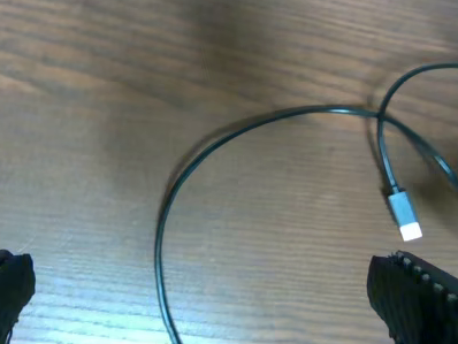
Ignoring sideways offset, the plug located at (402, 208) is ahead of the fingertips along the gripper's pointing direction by 15.8cm.
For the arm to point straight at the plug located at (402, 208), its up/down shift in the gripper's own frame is 9.6cm down.
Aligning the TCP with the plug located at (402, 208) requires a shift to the right.
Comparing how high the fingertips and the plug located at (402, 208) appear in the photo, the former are lower.
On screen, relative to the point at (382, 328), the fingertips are higher.
